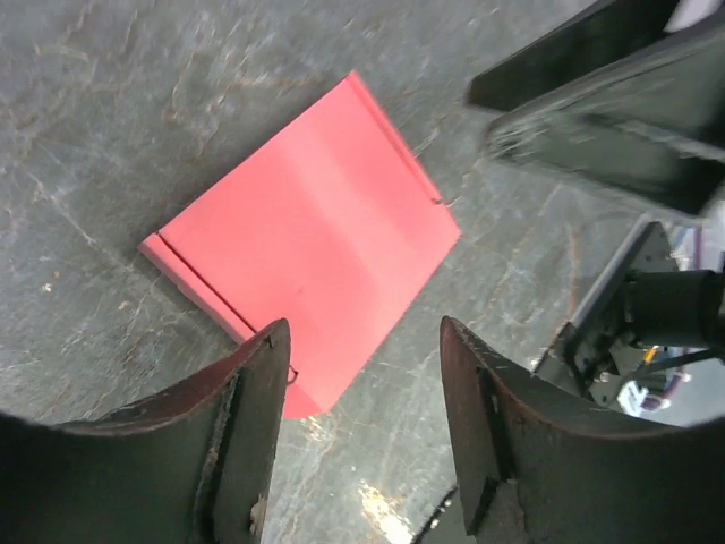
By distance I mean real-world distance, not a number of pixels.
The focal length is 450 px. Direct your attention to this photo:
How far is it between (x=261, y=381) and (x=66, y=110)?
0.139m

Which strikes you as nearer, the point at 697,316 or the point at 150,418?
the point at 150,418

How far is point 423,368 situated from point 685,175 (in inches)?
6.39

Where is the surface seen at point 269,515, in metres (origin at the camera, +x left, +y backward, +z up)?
(0.047, -0.205, -0.113)

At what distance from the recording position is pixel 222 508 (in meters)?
0.085

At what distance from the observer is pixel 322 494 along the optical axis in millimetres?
221

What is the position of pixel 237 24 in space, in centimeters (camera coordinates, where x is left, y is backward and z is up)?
(6.4, -21.2, 12.0)

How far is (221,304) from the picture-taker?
6.87 inches

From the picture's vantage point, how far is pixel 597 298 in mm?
371

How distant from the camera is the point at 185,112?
0.196m

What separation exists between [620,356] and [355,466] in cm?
25.5

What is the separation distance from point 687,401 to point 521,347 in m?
0.267

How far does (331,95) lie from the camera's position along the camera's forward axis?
0.209 meters

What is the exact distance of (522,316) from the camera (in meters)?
0.317

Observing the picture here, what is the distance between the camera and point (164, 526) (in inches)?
2.52

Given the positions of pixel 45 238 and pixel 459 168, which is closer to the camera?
pixel 45 238

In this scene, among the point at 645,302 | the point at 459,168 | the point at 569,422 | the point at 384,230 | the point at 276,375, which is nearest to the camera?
the point at 569,422

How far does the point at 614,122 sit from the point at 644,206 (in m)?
0.032

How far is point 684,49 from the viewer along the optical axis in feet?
0.430

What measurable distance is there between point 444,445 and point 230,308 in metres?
0.164

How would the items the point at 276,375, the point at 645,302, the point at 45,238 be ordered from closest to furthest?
the point at 276,375
the point at 45,238
the point at 645,302

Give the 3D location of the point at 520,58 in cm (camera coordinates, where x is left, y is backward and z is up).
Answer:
(-6.8, -19.8, 9.6)
